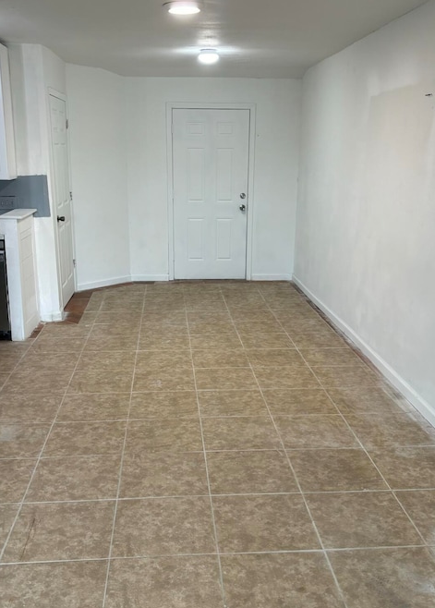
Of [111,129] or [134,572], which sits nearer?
[134,572]

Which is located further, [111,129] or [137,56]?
[111,129]

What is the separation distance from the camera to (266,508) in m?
2.63

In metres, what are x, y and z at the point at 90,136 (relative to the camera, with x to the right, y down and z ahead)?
(-1.36, -1.78, 6.22)

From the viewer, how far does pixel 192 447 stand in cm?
316

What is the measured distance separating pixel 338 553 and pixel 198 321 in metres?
3.34

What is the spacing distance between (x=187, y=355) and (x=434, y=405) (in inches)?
75.3

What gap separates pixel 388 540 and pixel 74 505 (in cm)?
138

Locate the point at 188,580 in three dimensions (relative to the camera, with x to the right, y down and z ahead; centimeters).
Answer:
(-11, 105, 218)

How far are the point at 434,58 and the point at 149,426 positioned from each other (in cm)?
268

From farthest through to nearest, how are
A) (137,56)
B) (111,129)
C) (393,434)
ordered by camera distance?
(111,129), (137,56), (393,434)

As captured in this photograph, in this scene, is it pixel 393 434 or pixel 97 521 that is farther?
pixel 393 434

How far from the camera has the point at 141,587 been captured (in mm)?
2140

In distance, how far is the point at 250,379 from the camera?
411 cm

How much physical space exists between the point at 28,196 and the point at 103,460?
3.02 meters

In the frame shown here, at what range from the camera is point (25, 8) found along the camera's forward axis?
11.5 feet

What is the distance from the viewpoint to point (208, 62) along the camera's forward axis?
534 centimetres

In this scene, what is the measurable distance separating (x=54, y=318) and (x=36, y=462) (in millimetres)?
2583

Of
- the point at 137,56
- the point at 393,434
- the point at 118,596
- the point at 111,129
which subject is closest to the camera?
the point at 118,596

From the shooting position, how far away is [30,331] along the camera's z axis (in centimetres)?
503

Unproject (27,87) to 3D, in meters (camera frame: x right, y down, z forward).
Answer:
(-1.60, -1.82, 4.92)

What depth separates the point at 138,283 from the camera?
699cm

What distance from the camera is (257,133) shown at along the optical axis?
682cm
